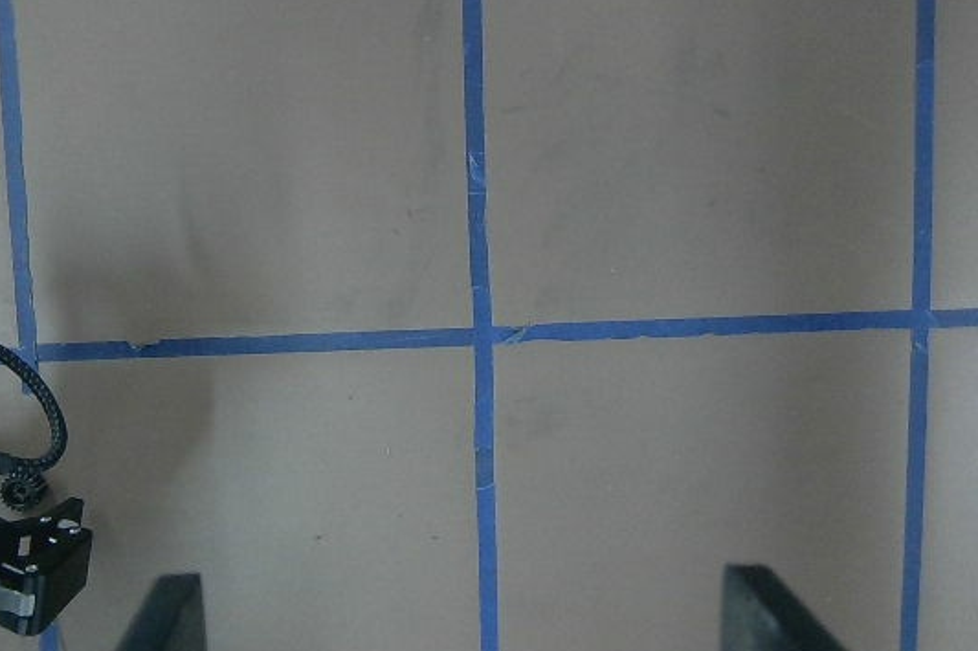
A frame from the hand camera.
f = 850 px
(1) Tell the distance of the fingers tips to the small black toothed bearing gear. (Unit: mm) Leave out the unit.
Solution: 377
